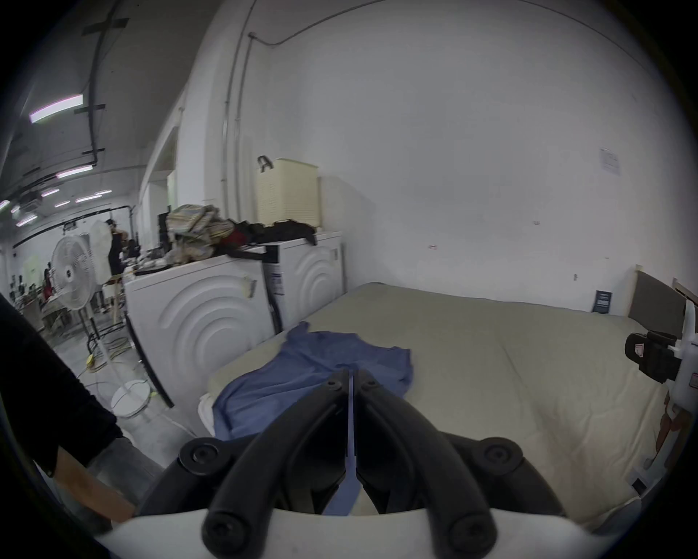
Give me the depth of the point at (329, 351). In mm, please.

662 mm

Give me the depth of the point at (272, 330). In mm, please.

900 mm

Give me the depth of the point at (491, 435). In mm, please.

298 mm

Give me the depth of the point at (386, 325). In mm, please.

825 mm

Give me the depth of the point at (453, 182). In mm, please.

1028 mm

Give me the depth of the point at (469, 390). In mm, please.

441 mm

